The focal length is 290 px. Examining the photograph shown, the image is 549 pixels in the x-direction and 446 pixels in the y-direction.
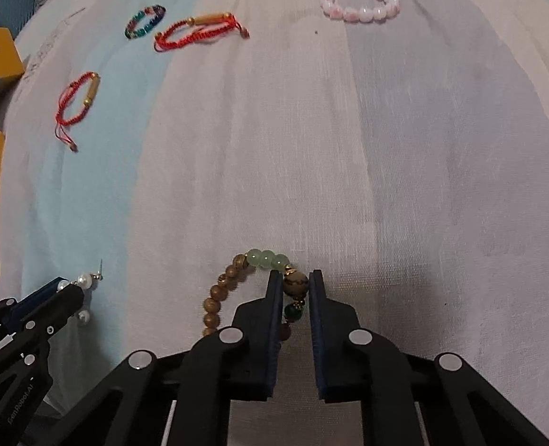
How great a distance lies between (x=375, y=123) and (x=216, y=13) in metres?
0.198

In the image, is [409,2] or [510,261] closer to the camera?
[510,261]

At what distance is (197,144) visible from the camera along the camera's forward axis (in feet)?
0.588

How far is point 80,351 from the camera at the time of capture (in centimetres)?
16.4

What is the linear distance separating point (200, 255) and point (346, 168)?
94 millimetres

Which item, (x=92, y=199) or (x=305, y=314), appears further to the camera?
(x=92, y=199)

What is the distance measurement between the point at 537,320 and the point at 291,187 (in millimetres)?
165

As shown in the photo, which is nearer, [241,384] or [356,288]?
[241,384]

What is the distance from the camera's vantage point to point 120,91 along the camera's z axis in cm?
21.6

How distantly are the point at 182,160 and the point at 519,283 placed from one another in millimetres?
216

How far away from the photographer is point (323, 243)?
0.147m

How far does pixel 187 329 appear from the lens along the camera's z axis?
151mm

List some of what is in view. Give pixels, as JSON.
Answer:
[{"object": "wooden bead bracelet", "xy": [220, 293]}]

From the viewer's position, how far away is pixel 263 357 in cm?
7.5

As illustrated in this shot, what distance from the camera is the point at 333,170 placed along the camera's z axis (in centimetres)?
15.6

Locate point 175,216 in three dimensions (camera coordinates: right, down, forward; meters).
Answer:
(-0.060, -0.003, 0.170)

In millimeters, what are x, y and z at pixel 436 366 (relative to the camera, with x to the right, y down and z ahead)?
(43, 39, 63)

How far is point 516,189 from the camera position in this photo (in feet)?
0.419
